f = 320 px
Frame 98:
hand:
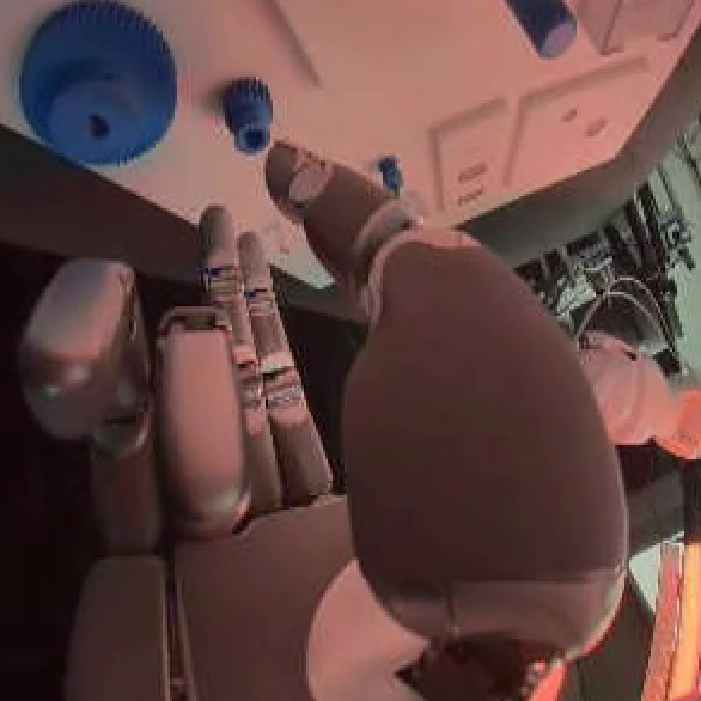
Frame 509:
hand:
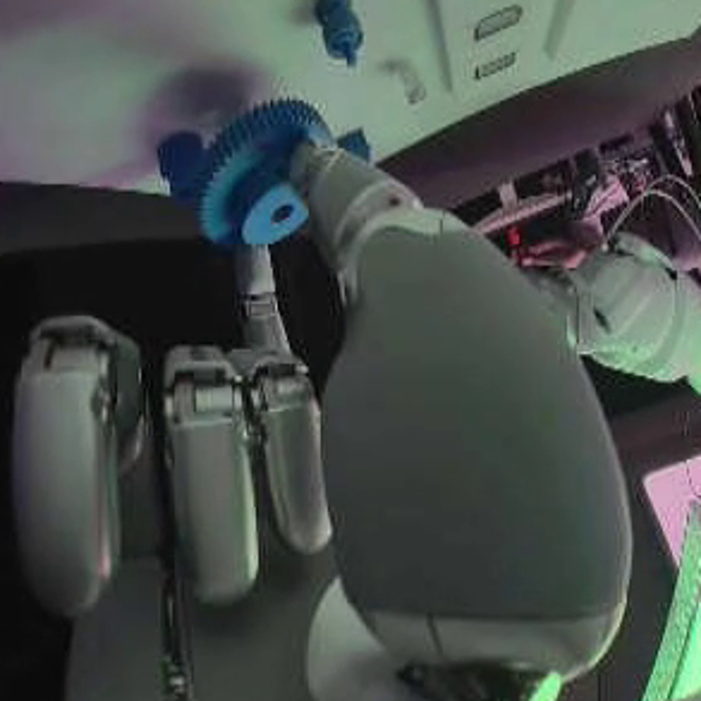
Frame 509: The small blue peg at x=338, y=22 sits 0.09m from the camera.
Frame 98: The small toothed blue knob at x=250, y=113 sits 0.11m from the camera.
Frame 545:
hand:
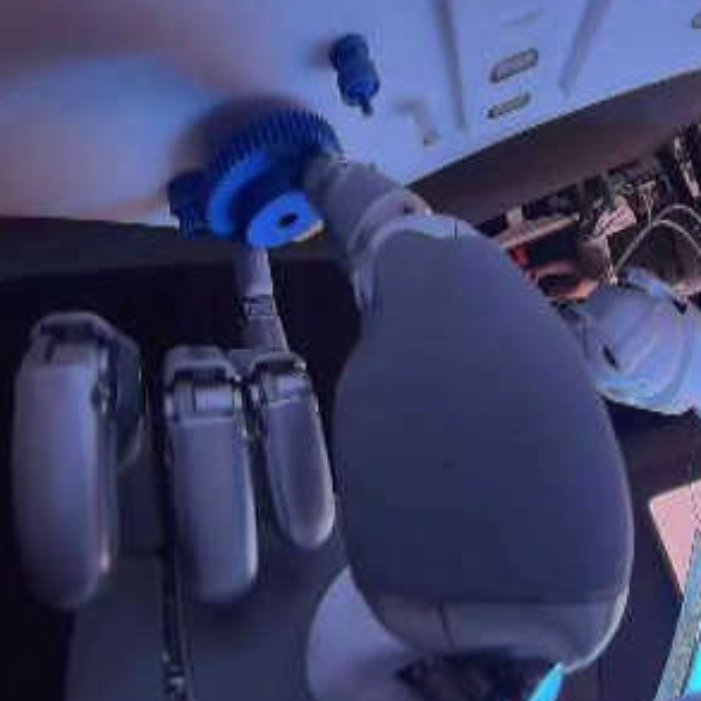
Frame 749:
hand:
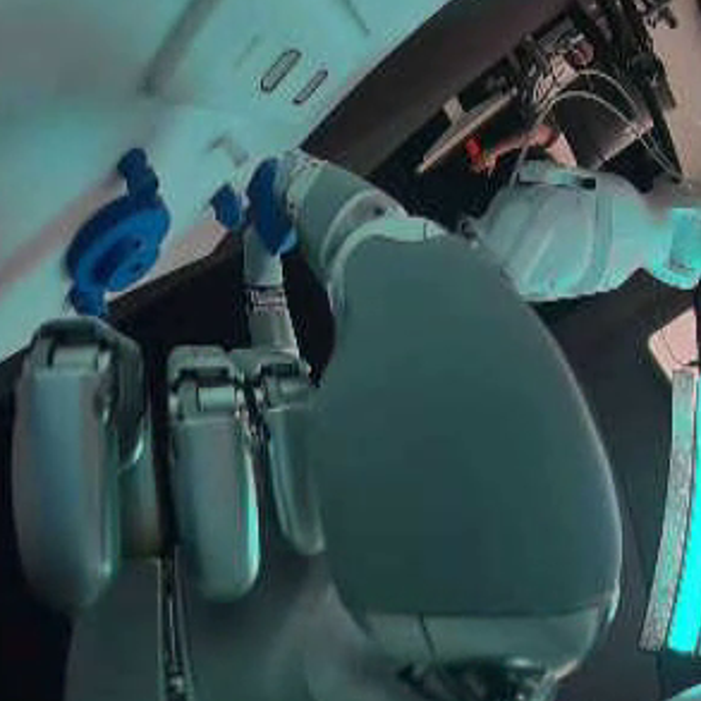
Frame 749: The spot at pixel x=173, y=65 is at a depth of 0.08m.
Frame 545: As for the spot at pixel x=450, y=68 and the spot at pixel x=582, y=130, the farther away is the spot at pixel x=582, y=130.
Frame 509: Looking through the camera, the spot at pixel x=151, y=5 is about 0.06m away.
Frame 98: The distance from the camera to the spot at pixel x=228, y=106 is 0.12m.
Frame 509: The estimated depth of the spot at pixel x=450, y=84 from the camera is 0.16m.
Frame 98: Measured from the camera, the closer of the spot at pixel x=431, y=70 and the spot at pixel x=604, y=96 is the spot at pixel x=431, y=70.
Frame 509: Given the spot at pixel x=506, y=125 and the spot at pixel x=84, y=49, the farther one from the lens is the spot at pixel x=506, y=125.
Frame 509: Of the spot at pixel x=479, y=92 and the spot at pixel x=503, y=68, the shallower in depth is the spot at pixel x=503, y=68.
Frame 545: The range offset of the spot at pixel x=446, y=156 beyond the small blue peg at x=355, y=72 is 0.12m.
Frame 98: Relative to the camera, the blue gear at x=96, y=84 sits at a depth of 0.07m.
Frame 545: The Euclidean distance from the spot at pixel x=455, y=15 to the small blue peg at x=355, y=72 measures 0.04m.
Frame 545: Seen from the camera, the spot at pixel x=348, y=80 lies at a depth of 0.09m.
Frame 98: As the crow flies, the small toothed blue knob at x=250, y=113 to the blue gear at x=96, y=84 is 0.06m.
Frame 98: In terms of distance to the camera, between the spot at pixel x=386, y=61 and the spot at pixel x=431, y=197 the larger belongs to the spot at pixel x=431, y=197.
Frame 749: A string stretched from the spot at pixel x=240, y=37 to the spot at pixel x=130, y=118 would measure 0.05m.
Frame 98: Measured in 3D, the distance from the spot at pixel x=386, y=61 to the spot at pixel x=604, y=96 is 0.18m.
